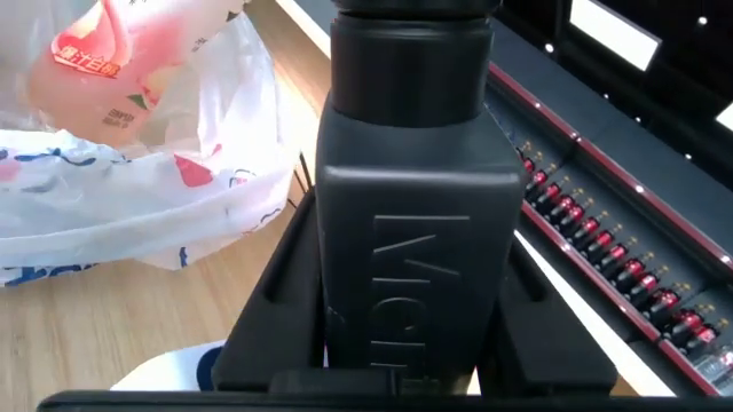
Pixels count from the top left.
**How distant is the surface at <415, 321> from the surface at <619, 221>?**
246.3 centimeters

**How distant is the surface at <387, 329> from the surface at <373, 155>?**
3.8 centimeters

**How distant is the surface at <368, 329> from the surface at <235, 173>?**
16.7 centimeters

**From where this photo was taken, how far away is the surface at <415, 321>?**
7.7 centimeters

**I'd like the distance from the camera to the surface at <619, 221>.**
208.7 centimeters

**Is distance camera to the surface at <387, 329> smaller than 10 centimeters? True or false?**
True

